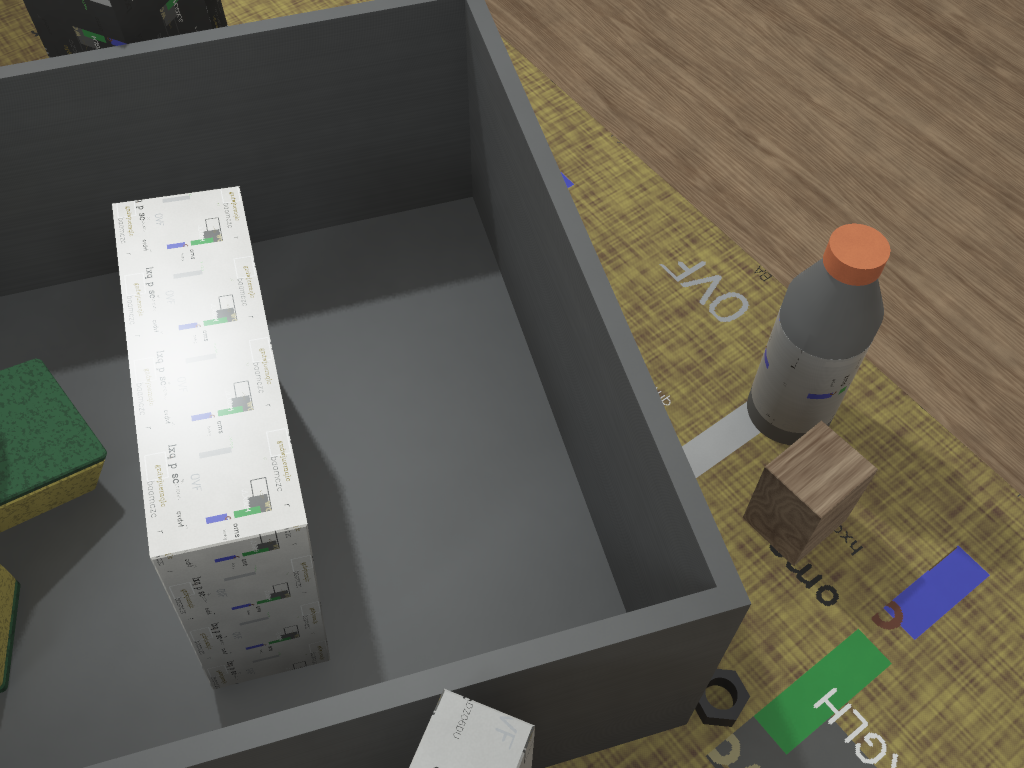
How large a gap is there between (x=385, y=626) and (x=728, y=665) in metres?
0.187

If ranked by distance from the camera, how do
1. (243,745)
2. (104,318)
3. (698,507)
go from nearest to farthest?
(243,745)
(698,507)
(104,318)

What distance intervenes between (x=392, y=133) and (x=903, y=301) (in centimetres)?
129.5

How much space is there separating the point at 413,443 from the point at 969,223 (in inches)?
59.96

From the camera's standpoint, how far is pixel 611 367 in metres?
0.472

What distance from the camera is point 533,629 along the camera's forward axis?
1.835 feet

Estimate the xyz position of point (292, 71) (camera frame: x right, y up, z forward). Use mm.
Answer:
(-130, 185, 605)

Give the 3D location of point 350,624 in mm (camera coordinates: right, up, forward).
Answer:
(-88, -132, 560)

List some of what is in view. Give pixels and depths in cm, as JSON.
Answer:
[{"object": "block", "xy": [808, 492], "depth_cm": 53.9}, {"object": "nut", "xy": [737, 696], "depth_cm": 53.0}]

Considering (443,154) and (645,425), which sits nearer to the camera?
(645,425)

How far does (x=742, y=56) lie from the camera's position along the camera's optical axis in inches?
81.61

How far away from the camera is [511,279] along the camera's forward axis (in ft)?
2.180

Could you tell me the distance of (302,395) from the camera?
64.2cm

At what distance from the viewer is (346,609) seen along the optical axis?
1.854 ft

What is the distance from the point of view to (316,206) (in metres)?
0.700

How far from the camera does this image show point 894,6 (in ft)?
7.096

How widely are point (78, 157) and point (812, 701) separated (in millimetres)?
521

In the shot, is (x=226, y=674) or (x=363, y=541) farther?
(x=363, y=541)
